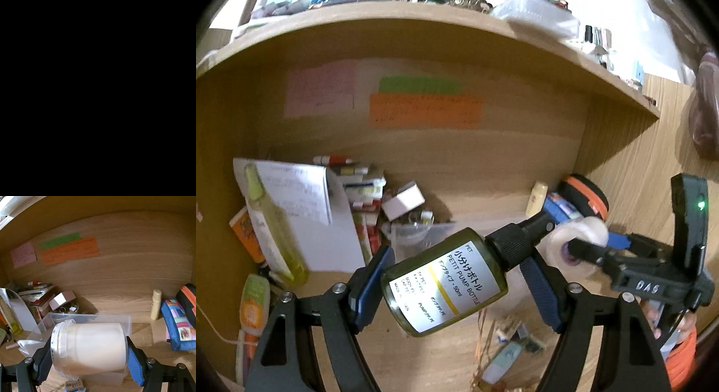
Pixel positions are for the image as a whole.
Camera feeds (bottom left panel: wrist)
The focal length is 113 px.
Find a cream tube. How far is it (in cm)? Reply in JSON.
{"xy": [156, 305], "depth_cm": 30.1}
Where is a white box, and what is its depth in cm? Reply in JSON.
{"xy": [61, 299], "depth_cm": 36.1}
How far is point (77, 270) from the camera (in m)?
0.366
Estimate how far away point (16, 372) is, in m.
0.059
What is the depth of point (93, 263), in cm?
33.9
